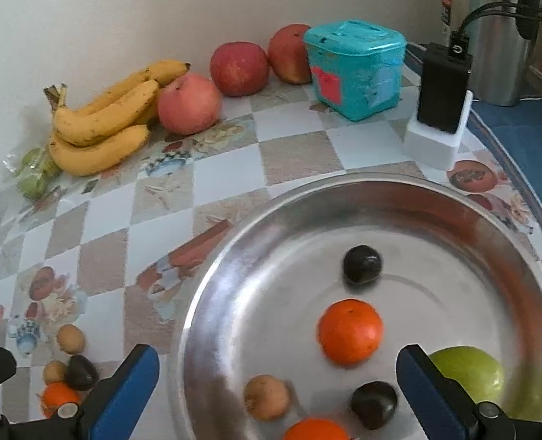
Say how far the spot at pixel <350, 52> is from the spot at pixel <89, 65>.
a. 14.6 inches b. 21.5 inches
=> a
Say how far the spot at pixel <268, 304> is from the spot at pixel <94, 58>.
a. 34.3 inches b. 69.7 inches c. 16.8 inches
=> c
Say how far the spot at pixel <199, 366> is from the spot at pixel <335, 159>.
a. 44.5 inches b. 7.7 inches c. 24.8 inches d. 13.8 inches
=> b
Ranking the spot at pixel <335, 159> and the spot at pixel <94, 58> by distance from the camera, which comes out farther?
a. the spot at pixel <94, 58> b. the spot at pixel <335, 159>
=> a
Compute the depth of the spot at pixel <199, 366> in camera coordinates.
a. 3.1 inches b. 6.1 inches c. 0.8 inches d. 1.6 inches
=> b
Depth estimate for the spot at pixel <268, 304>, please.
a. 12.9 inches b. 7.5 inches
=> b
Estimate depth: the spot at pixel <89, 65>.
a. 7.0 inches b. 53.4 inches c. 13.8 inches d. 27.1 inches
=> c
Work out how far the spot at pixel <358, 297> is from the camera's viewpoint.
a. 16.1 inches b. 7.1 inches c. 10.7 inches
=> b
